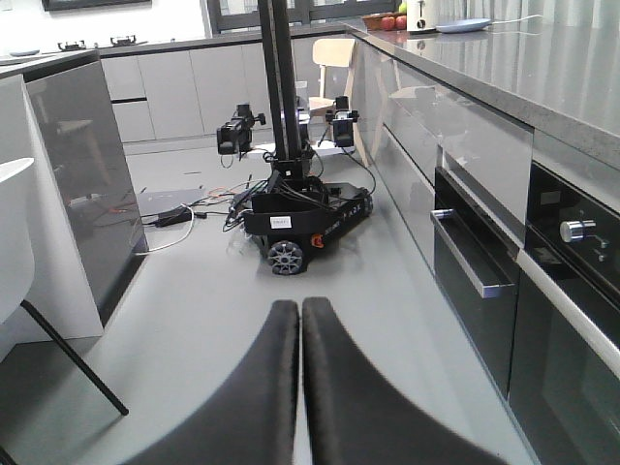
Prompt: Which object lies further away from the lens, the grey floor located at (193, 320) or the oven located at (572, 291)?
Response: the grey floor

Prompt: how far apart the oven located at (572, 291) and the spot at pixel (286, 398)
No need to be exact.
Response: about 0.8 m

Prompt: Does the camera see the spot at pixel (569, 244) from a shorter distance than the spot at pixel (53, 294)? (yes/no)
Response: yes

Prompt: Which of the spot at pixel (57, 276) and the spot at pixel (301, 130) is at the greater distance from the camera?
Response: the spot at pixel (301, 130)

